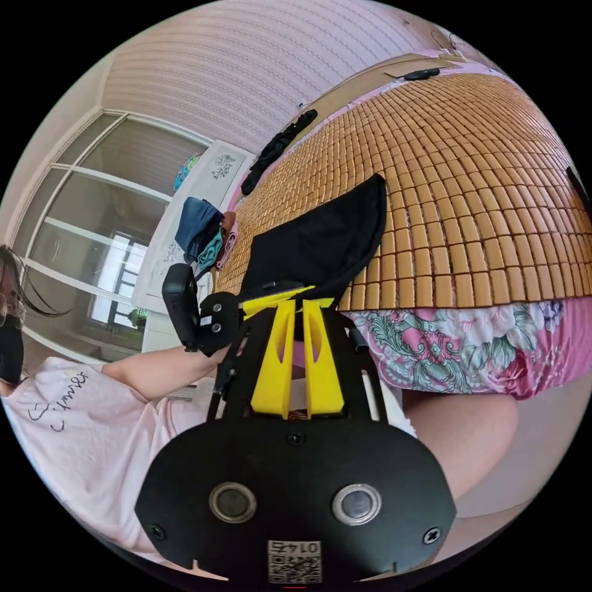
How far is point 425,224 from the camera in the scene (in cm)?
20.2

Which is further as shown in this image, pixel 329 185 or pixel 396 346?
pixel 329 185

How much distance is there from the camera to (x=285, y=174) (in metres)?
0.707

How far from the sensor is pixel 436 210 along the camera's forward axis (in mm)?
188

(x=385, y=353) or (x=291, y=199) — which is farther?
(x=291, y=199)

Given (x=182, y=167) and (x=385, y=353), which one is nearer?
(x=385, y=353)

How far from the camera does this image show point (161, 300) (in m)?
1.145

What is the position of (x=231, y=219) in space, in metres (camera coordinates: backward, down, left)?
(-0.977, -0.525, 0.406)

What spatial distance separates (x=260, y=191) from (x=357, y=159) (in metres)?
0.729

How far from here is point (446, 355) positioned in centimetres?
15.6

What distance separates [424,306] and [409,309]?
0.022m

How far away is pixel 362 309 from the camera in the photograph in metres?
0.258

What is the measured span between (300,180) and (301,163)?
0.143 meters

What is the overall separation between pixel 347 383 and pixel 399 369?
197mm

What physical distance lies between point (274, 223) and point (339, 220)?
1.128ft

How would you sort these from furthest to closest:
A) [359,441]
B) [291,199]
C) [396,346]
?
[291,199], [396,346], [359,441]

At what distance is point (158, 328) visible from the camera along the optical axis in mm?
1219

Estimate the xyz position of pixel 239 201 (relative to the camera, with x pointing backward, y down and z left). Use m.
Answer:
(-1.344, -0.901, 0.501)

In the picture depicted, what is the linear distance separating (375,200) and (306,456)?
0.360 metres

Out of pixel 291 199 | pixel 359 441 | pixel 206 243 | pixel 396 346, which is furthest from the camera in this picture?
pixel 206 243

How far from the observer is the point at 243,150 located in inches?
63.29

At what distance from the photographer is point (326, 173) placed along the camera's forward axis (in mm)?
446

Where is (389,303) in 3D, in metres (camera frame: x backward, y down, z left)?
(-0.226, 0.001, -0.135)
